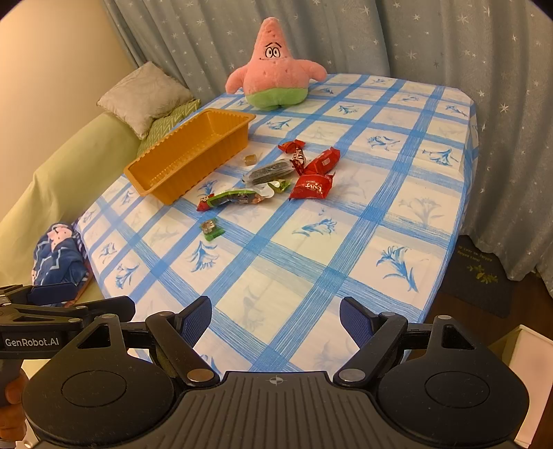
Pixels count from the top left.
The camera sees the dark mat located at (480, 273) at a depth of 875 millimetres.
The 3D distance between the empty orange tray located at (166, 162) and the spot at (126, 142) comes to 974 millimetres.
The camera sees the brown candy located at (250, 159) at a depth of 474 millimetres.
